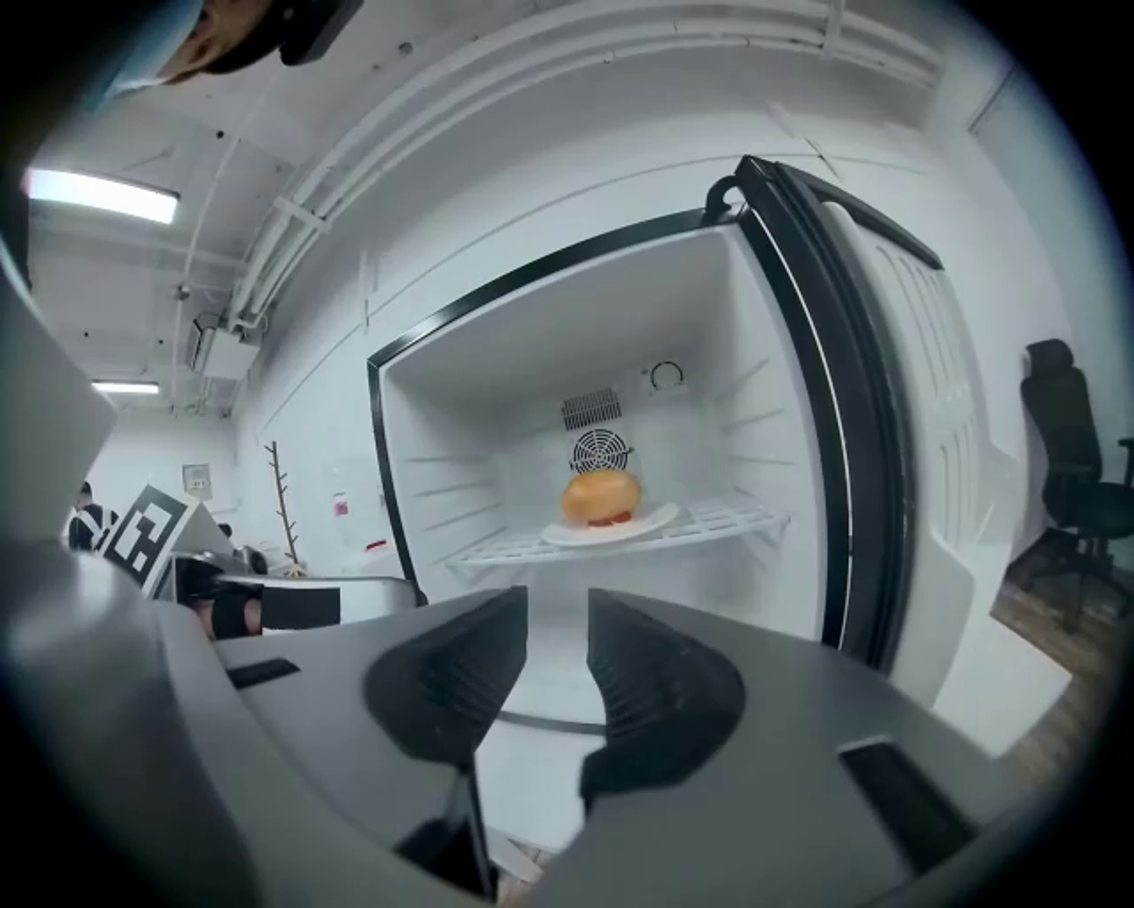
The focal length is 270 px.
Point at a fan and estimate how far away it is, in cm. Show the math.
Position in the image: (601, 449)
Endpoints: (573, 450), (631, 450)
Span in the image = 631 - 573 = 58 px
True span ≈ 8.8 cm
Distance from the camera = focal length · true span / span in the image = 270 · 8.8 / 58 = 41.0 cm
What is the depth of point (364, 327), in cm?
125.5
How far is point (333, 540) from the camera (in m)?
1.141
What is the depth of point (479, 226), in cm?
98.9
